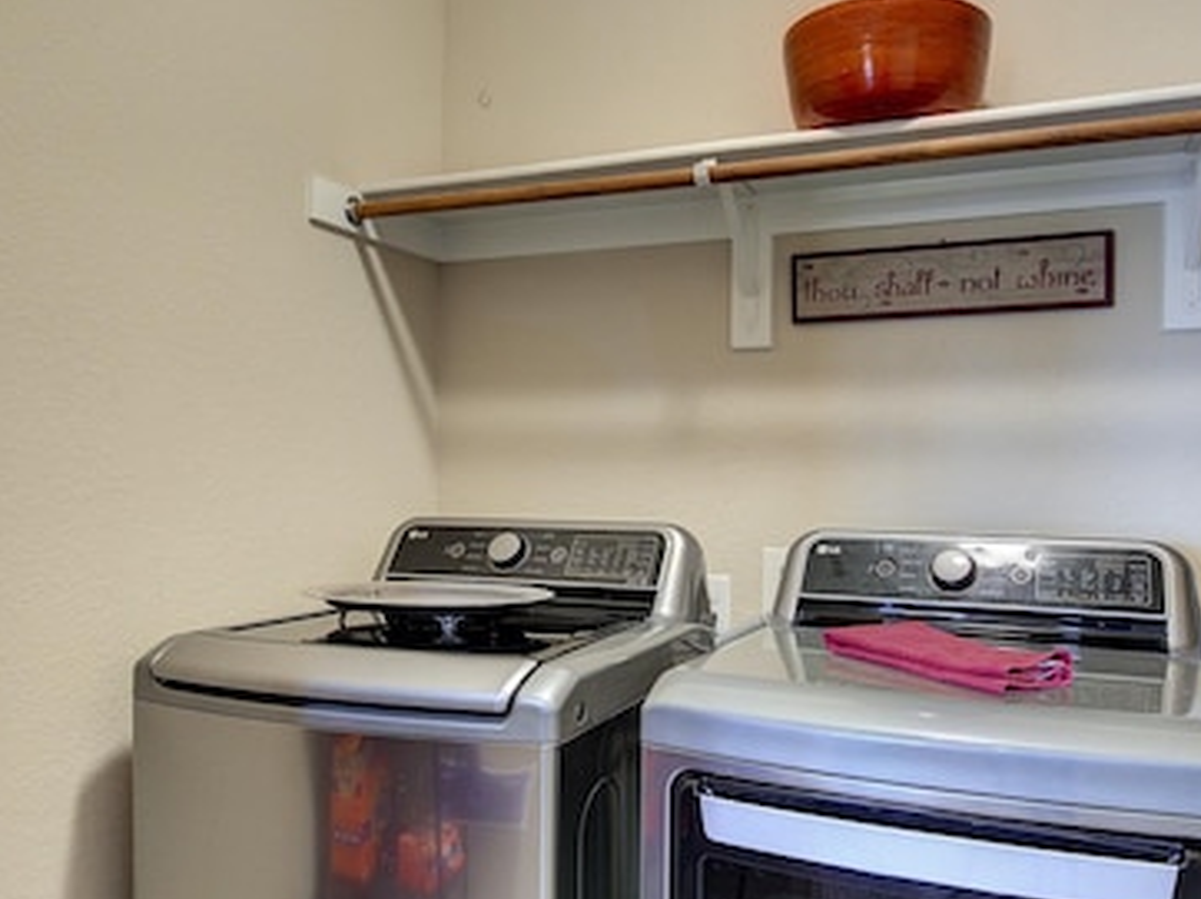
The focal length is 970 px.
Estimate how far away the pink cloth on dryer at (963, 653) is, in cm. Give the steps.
Edge pixels: (822, 633), (1072, 679)
Real size ≈ 28.9 cm
Size in the image = √((1072 − 822)² + (679 − 633)²) = 254 px
Depth = focal length × real size / size in the image = 970 × 28.9 / 254 = 110.4 cm
